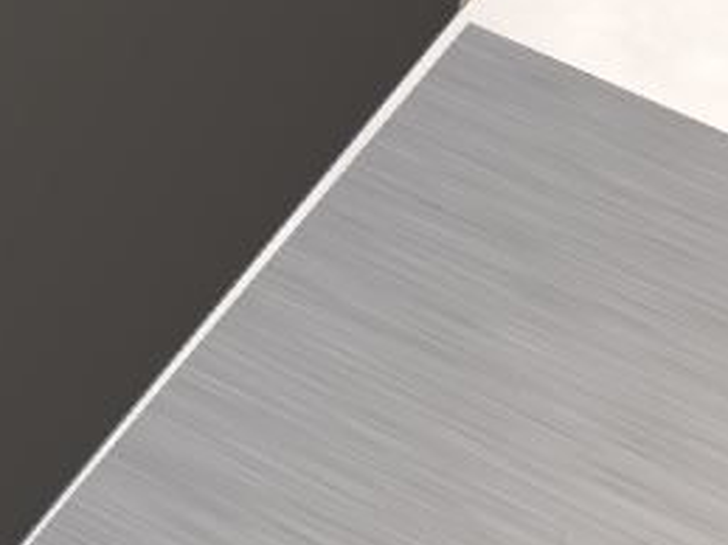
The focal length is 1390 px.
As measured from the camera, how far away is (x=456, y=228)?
44.3 cm

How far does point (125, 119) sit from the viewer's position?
980mm

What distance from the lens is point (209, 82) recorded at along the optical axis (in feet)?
3.491

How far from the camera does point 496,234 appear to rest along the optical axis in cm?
44.2

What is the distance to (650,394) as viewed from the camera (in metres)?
0.403
